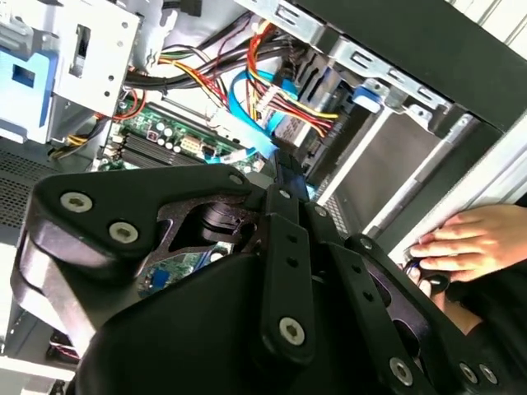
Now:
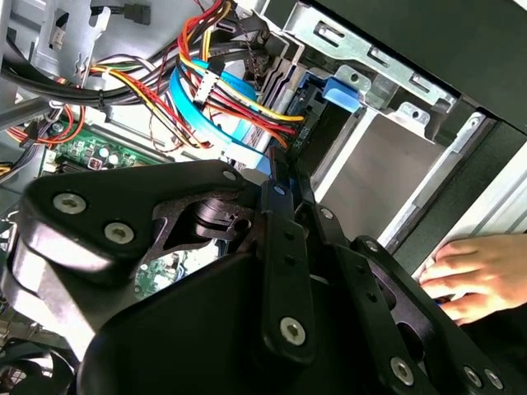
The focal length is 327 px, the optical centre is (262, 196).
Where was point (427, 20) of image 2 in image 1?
[433, 51]
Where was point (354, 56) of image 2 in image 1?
[378, 75]
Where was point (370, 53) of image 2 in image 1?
[390, 72]
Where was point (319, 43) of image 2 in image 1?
[354, 65]
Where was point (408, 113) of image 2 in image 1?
[416, 112]
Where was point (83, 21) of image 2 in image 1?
[155, 22]
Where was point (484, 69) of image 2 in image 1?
[472, 85]
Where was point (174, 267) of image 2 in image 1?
hidden
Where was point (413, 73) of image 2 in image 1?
[420, 86]
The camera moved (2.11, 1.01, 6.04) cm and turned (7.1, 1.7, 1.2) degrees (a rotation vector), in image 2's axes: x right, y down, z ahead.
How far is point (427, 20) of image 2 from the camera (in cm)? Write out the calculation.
Same point in image 1: (433, 51)
Lens distortion: small
Without the rotation = (433, 51) rotated by (-7.1, -1.7, -1.2) degrees = (411, 96)
Parallax in y = 96 − 20 = 76 px
Pixels from centre = 96 − 196 = -100 px
Depth = (focal length × move down − pixels from centre × move ahead) ÷ parallax = (327 × 1.01 − (-100) × 6.04) ÷ 76 = (330.27 − (-604)) ÷ 76 = 934.27 ÷ 76 = 12.3 cm
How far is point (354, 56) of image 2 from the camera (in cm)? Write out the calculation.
Same point in image 1: (378, 75)
Lens distortion: small
Without the rotation = (378, 75) rotated by (-7.1, -1.7, -1.2) degrees = (361, 118)
Parallax in y = 118 − 56 = 62 px
Pixels from centre = 118 − 196 = -78 px
Depth = (focal length × move down − pixels from centre × move ahead) ÷ parallax = (327 × 1.01 − (-78) × 6.04) ÷ 62 = (330.27 − (-471.12)) ÷ 62 = 801.39 ÷ 62 = 12.9 cm
